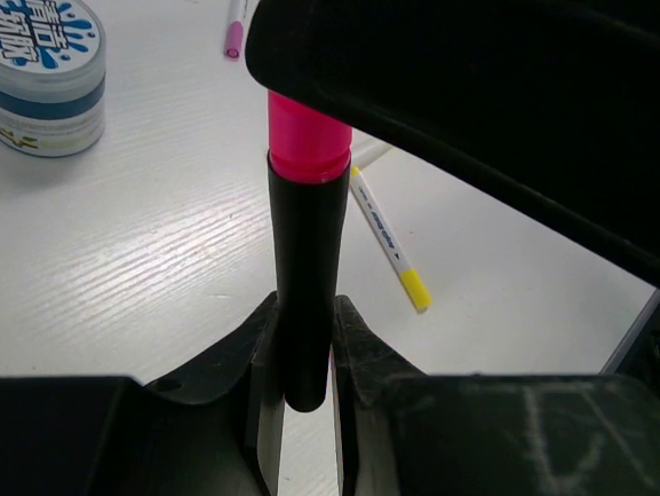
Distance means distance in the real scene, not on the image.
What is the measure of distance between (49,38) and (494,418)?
0.885 ft

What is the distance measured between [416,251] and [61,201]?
9.89 inches

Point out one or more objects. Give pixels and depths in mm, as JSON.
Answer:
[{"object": "yellow-tipped pen", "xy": [391, 245], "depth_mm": 345}]

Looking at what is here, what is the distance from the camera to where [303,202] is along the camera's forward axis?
0.303 feet

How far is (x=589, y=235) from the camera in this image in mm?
59

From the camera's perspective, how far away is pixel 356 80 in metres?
0.064

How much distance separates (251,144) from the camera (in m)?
0.334

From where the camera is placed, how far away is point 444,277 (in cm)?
36.3

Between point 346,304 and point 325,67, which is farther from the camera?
point 346,304

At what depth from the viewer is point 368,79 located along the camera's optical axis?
64 mm

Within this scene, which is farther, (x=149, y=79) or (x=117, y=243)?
(x=149, y=79)

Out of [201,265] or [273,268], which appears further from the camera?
[273,268]

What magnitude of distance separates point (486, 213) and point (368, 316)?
0.572ft

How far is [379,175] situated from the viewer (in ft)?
1.239

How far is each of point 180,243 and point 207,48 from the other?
172 millimetres

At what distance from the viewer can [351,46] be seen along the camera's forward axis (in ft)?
0.207

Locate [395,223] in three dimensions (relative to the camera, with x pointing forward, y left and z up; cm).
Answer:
(36.3, -5.3, 1.9)

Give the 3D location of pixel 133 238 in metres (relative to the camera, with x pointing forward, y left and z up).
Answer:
(0.269, 0.119, 0.005)
